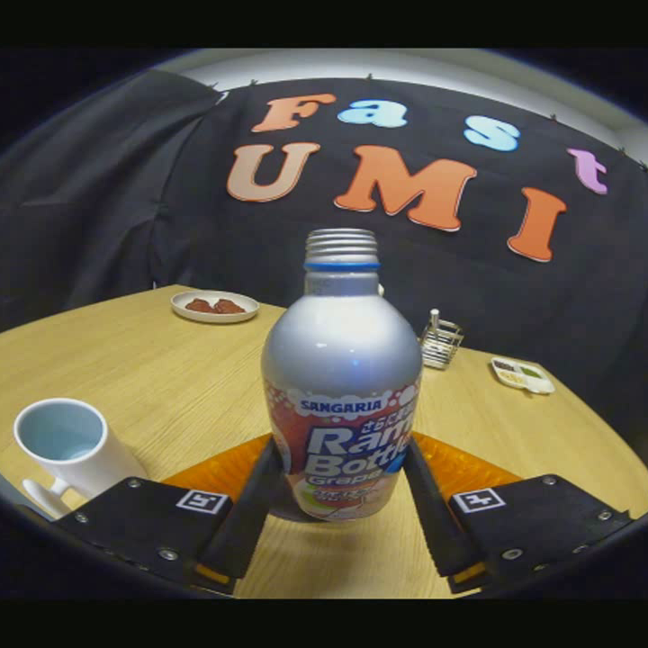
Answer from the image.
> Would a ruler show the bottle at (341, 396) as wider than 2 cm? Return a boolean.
true
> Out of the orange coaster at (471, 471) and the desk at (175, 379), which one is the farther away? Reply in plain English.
Depth comparison of the orange coaster at (471, 471) and the desk at (175, 379): the farther is the desk.
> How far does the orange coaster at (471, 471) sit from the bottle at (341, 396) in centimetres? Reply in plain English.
Going straight from the bottle at (341, 396) to the orange coaster at (471, 471) covers 6.8 cm.
